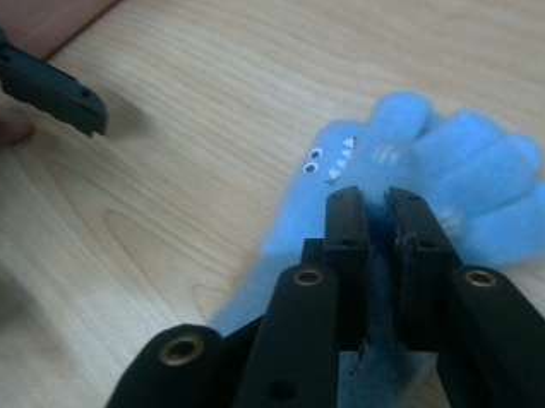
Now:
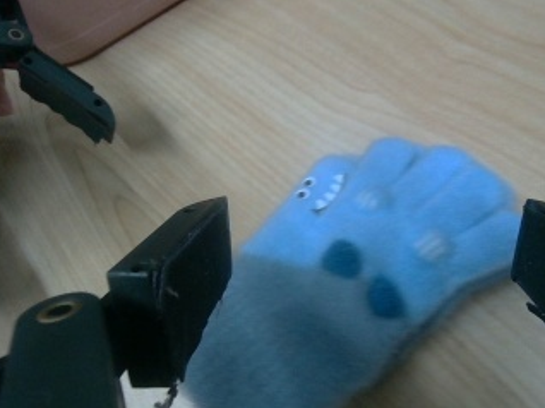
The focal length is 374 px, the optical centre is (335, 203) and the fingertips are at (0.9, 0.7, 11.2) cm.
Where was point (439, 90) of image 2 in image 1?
[438, 48]
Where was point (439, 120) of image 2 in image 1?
[444, 81]
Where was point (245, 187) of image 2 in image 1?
[249, 181]
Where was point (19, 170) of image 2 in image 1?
out of view
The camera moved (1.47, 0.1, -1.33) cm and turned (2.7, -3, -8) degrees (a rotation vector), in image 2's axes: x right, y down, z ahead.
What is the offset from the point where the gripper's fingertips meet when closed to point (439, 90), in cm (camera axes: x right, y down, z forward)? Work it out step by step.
Same point in image 1: (438, 48)
Lens distortion: small
Without the rotation = (438, 48) rotated by (-2.7, 3, 8) degrees = (477, 83)
Disparity in x = 477 − 439 = 38 px
Pixels from centre = 477 − 335 = 142 px
Depth = (focal length × move right − pixels from centre × move ahead) / disparity = (374 × 1.47 − 142 × (-1.33)) / 38 = (549.78 − (-188.86)) / 38 = 738.64 / 38 = 19.4 cm
Right of the camera = (x − centre x) × depth / focal length = (439 − 335) × 19.4 / 374 = 5.4 cm
Down from the camera = (y − centre y) × depth / focal length = (90 − 203) × 19.4 / 374 = -5.9 cm
From the fingertips = (right, down, depth) − fingertips = (5.4, -5.9, 19.4) − (0.9, 0.7, 11.2) = (4.5, -6.6, 8.2) cm
Would the fingertips close on that exact spot? no
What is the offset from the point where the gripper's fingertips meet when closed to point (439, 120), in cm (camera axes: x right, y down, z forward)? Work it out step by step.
Same point in image 1: (444, 81)
Lens distortion: small
Without the rotation = (444, 81) rotated by (-2.7, 3, 8) degrees = (479, 116)
Disparity in x = 479 − 439 = 40 px
Pixels from centre = 479 − 335 = 144 px
Depth = (focal length × move right − pixels from centre × move ahead) / disparity = (374 × 1.47 − 144 × (-1.33)) / 40 = (549.78 − (-191.52)) / 40 = 741.3 / 40 = 18.5 cm
Right of the camera = (x − centre x) × depth / focal length = (439 − 335) × 18.5 / 374 = 5.1 cm
Down from the camera = (y − centre y) × depth / focal length = (120 − 203) × 18.5 / 374 = -4.1 cm
From the fingertips = (right, down, depth) − fingertips = (5.1, -4.1, 18.5) − (0.9, 0.7, 11.2) = (4.2, -4.8, 7.3) cm
Would the fingertips close on that exact spot? no
